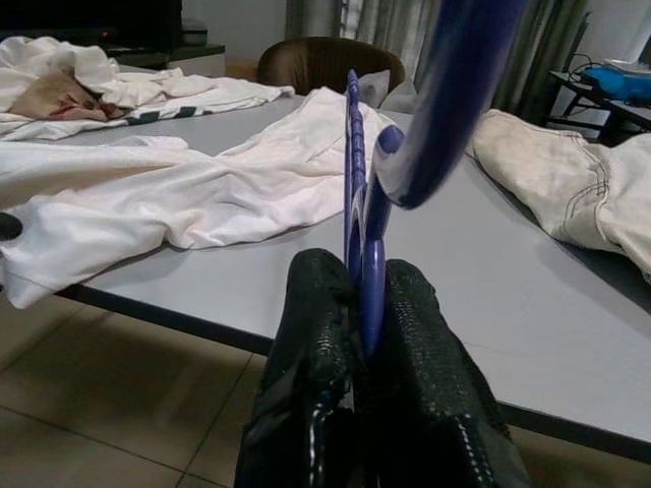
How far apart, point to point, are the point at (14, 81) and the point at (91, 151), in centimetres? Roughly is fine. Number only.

30

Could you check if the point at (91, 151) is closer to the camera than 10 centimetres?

no

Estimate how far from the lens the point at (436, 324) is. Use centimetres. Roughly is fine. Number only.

7

